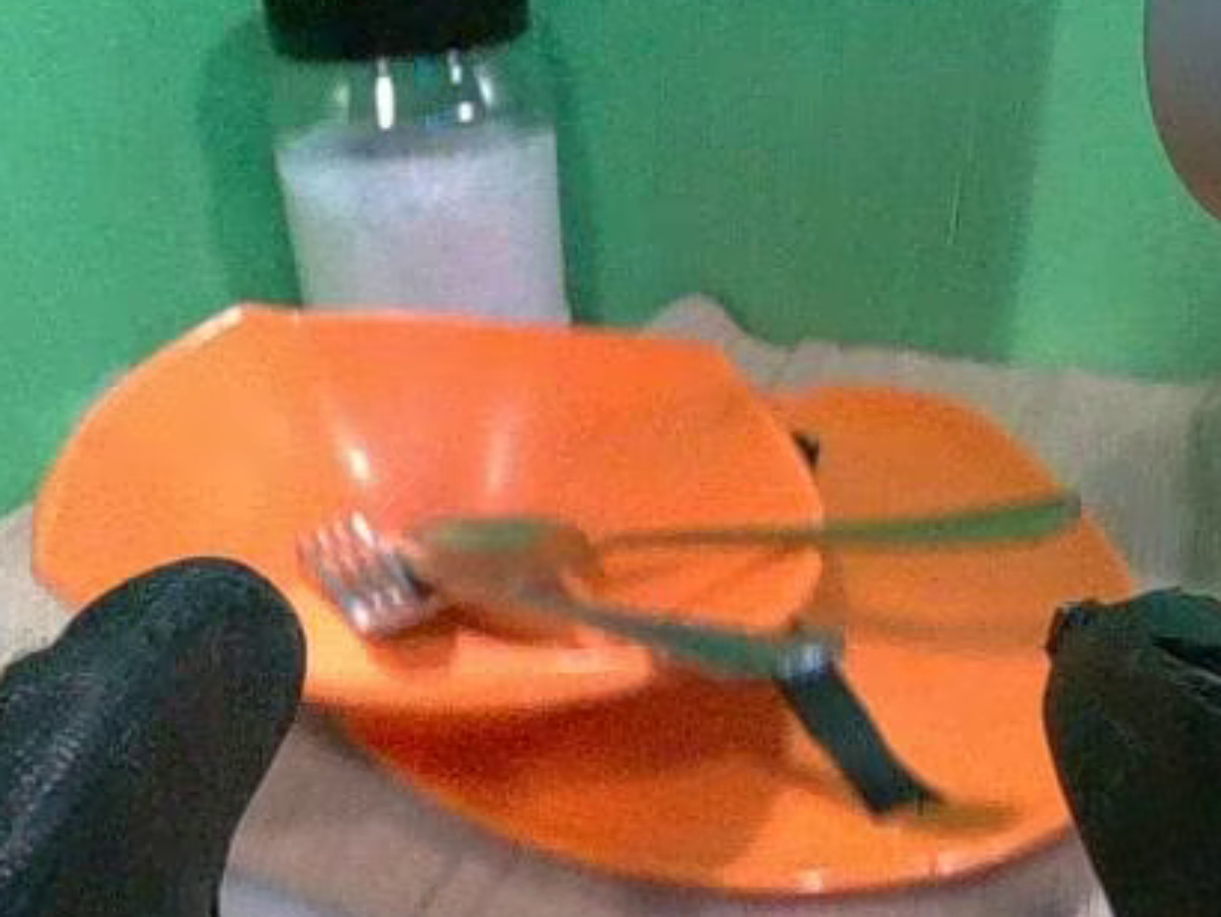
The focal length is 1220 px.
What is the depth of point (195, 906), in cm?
8.1
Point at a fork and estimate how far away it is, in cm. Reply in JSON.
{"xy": [388, 588], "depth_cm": 32.4}
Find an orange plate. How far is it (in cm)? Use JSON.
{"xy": [692, 784], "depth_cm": 27.1}
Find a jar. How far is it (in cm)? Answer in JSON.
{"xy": [415, 141], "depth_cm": 41.7}
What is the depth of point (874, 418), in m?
0.397
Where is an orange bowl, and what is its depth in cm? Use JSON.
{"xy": [275, 424], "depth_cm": 34.1}
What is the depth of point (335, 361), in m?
0.358
